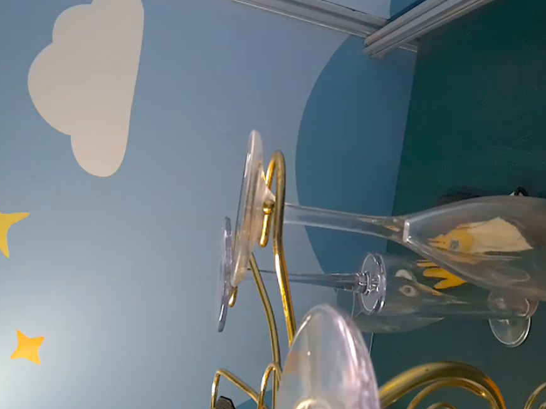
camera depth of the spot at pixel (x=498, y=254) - 19.9cm
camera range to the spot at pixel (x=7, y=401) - 82.7cm
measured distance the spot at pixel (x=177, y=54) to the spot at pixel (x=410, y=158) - 45.8cm
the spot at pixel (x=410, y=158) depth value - 76.9cm
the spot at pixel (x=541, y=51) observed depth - 46.3cm
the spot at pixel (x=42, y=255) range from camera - 80.0cm
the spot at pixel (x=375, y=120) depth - 84.2cm
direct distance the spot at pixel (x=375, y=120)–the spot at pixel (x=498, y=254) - 67.8cm
